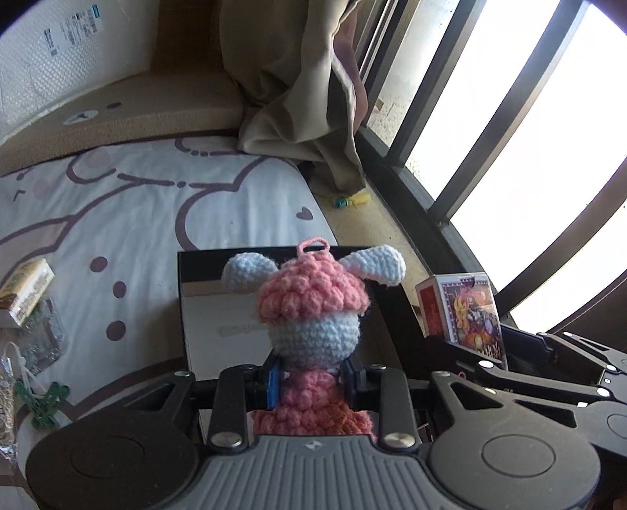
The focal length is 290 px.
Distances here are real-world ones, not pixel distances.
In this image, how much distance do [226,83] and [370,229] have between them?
15.62 inches

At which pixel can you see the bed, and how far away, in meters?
(129, 204), 0.297 meters

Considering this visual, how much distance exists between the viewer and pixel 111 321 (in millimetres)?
224

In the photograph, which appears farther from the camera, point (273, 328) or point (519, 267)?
point (519, 267)

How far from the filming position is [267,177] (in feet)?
1.29

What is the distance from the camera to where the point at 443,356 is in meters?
0.14

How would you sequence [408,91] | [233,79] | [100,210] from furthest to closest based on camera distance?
[233,79]
[408,91]
[100,210]

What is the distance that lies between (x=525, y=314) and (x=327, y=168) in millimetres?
394

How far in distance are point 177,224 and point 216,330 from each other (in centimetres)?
13.9

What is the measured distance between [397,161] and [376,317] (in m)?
0.26

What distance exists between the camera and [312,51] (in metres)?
0.29

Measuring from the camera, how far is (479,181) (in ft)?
1.00

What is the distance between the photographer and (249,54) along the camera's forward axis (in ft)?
1.41

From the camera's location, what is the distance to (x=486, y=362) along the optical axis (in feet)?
0.37

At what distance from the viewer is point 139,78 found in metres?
0.41

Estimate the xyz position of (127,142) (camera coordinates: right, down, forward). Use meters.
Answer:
(-0.288, -0.223, 0.350)

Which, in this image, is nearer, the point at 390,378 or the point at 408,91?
the point at 390,378

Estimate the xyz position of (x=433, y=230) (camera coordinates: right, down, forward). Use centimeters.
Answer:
(16.2, -7.3, 36.2)
